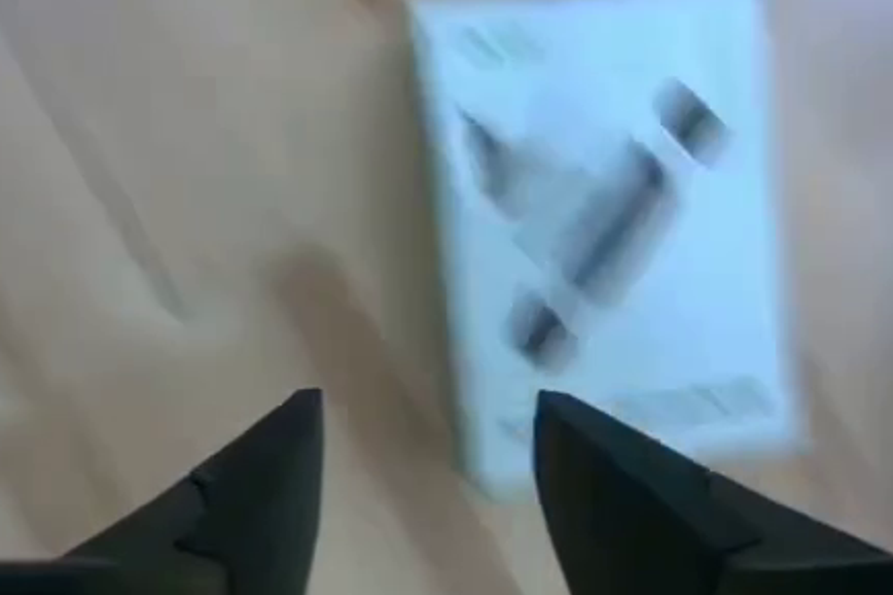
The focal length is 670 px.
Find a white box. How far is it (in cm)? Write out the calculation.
Location: (556, 60)
Edges: (442, 245), (775, 205)
Size in pixels = √((775 - 442)² + (245 - 205)²) = 335 px
Real size ≈ 8.5 cm
Distance = focal length × real size / size in pixels = 670 × 8.5 / 335 = 17.0 cm
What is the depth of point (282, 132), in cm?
16.8
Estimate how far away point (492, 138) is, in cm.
15.8
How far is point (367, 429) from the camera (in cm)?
17.1
